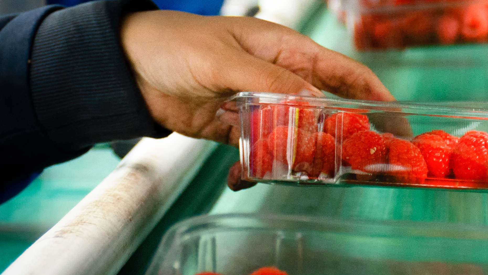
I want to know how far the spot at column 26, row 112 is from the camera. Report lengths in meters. Somewhere near 0.631 meters.
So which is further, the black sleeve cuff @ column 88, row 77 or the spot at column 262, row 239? It would be the black sleeve cuff @ column 88, row 77.
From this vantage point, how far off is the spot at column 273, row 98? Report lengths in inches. Around 23.3 inches.
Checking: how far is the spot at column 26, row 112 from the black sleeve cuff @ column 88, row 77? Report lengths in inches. 1.5 inches
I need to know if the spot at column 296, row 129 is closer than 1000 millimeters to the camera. yes
